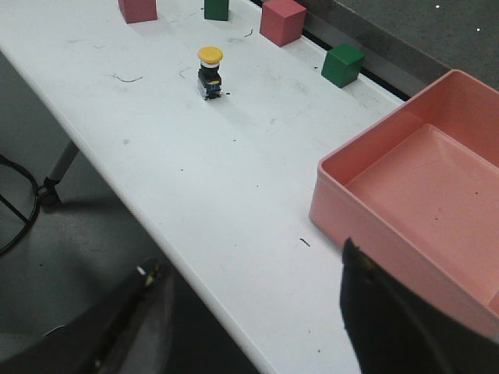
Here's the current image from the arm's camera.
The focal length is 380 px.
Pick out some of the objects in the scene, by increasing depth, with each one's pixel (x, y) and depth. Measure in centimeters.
1. pink plastic bin: [417, 191], 54.6 cm
2. green cube: [342, 65], 65.0 cm
3. red cube: [282, 21], 70.1 cm

